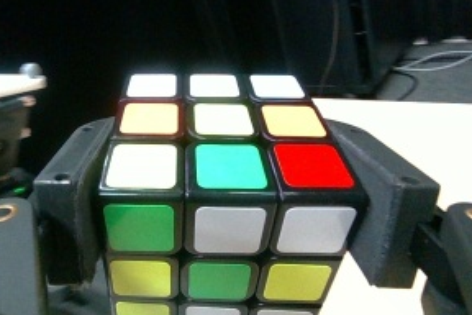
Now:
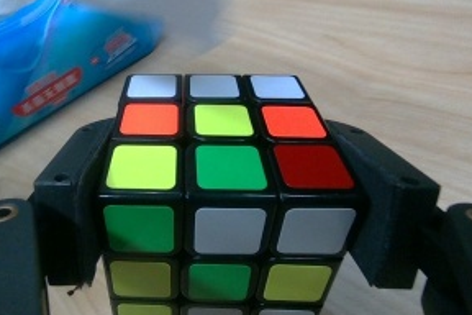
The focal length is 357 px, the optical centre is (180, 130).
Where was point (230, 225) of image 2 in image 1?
moved
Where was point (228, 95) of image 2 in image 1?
on the gripper
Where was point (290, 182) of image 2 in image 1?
on the gripper
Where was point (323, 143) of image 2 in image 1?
on the gripper
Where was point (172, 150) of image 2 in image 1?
moved
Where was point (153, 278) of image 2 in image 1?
moved
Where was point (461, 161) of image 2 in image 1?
out of view
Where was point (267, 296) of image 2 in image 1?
moved
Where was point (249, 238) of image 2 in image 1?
moved
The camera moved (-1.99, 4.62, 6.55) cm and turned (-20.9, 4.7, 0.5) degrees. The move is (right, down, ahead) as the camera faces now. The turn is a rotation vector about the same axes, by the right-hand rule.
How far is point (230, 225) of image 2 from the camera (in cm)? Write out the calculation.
Match in image 1: it moved, so can't triangulate
Depth by eye: about 7.8 cm
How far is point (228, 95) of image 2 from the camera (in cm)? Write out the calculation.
Match in image 1: it moves with the camera, so can't triangulate
Depth by eye: about 10.5 cm
